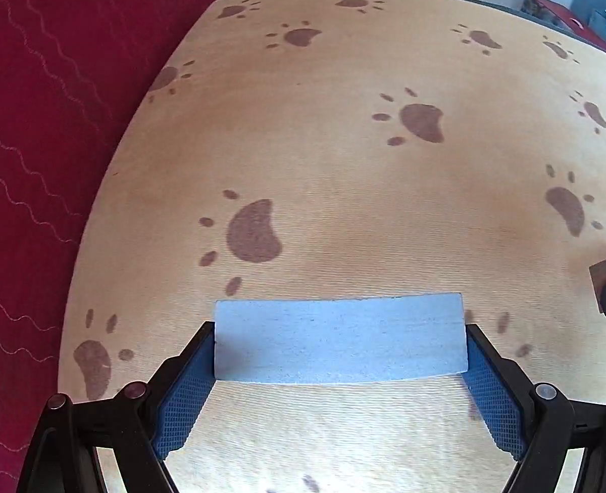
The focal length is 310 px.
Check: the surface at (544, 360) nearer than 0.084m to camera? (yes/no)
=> no
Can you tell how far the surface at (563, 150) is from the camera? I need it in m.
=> 0.200m
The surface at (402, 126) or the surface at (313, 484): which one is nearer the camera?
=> the surface at (313, 484)
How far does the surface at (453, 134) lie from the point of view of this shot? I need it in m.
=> 0.214m
